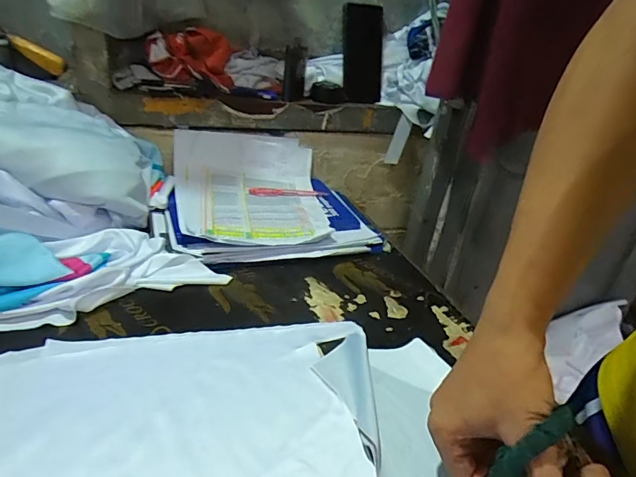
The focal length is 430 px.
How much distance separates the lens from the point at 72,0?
0.50 metres

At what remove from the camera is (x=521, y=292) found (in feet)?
0.96

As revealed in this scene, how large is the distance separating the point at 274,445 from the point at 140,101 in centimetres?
53.3

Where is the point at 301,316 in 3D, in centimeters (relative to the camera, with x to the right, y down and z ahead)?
(-1.9, 9.1, 50.0)

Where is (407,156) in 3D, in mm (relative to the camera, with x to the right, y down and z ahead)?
(177, -162, 860)

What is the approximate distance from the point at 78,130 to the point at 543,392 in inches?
22.09

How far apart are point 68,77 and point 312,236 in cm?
41.5

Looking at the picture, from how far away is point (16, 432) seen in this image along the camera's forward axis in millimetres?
323

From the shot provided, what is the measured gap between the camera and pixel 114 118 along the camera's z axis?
62.7 centimetres

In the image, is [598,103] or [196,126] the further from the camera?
[196,126]

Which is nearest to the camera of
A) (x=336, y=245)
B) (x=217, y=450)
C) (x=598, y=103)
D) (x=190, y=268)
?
(x=598, y=103)

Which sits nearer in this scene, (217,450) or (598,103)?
(598,103)

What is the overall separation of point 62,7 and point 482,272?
893mm

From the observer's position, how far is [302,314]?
1.655ft

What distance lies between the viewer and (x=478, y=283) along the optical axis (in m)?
0.98

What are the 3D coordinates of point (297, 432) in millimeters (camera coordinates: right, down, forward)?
(-17, 161, 358)

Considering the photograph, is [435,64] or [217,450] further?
[435,64]

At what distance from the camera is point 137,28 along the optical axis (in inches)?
24.62

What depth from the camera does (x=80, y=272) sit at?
470 mm

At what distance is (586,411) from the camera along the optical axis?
46.9cm

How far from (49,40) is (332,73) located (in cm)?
45.5

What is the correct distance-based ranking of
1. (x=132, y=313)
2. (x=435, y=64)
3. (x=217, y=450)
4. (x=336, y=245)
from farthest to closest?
1. (x=435, y=64)
2. (x=336, y=245)
3. (x=132, y=313)
4. (x=217, y=450)

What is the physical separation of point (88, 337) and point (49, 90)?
0.36 meters
